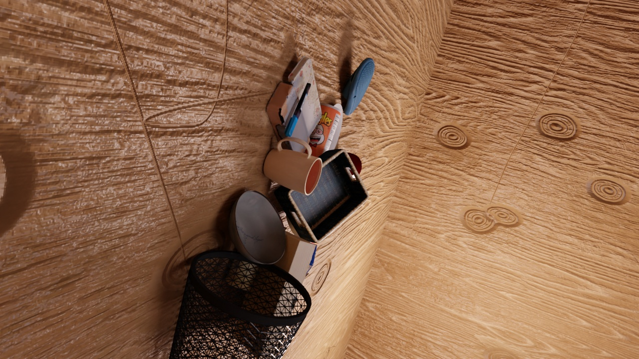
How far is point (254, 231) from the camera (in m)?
0.856
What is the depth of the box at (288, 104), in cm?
98.3
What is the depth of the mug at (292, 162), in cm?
94.8
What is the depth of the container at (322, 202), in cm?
106.1
